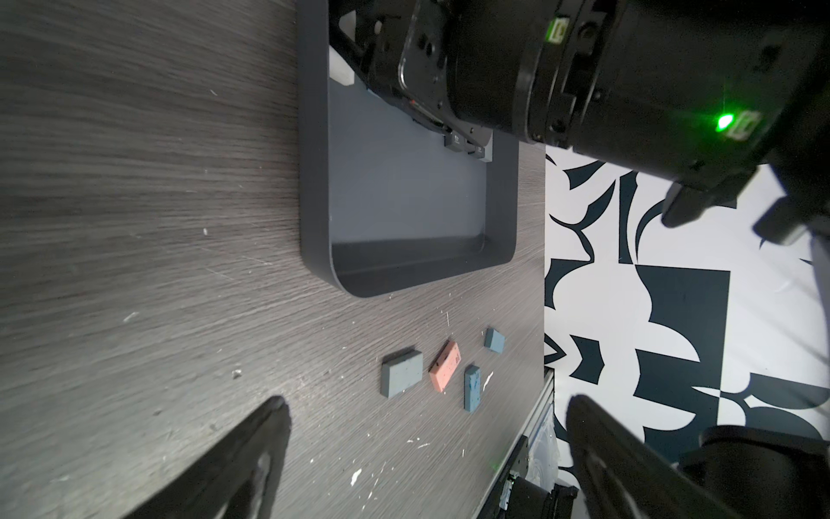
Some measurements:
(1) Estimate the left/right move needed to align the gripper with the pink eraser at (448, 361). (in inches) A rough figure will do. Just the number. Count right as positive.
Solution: 1
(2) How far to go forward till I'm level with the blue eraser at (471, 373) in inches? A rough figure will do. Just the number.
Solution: 8
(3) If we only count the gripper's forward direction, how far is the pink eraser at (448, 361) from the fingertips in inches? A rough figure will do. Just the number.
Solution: 6
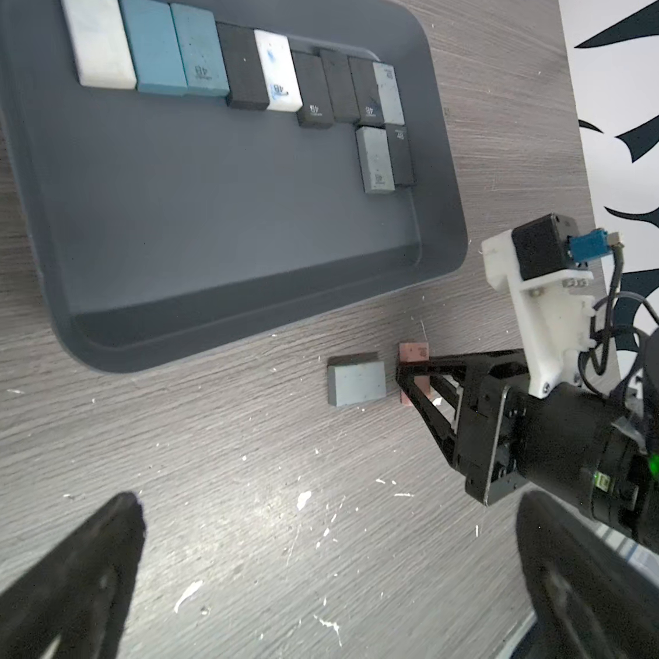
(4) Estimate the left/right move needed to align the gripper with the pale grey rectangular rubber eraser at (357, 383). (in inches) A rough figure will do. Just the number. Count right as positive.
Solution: 1
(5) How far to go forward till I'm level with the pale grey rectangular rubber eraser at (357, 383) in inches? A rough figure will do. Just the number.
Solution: 6
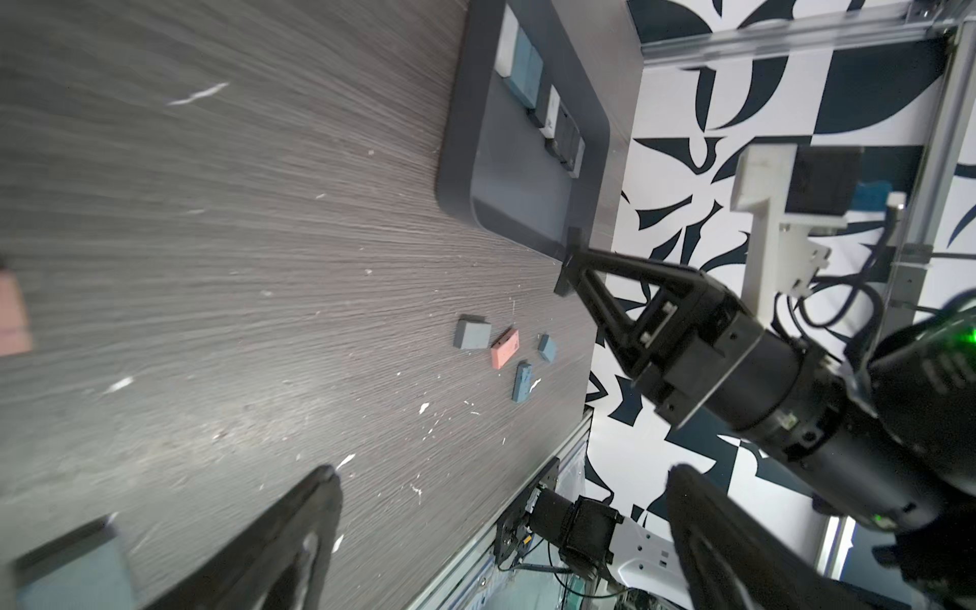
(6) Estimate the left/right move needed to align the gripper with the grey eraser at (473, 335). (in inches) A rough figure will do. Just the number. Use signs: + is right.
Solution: -1
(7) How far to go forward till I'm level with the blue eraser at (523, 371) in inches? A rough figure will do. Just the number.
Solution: 11
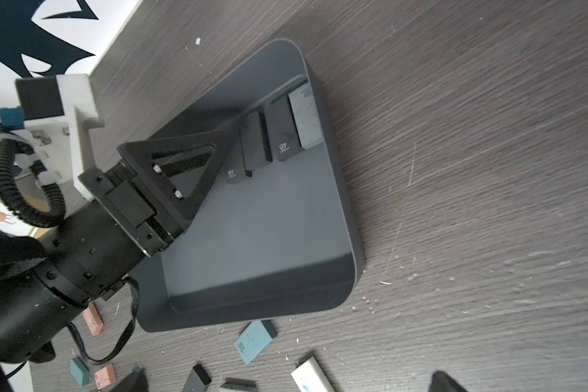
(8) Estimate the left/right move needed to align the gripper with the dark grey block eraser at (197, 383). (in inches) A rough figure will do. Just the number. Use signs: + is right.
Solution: -4
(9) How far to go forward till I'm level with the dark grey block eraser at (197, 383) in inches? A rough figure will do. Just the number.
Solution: 6
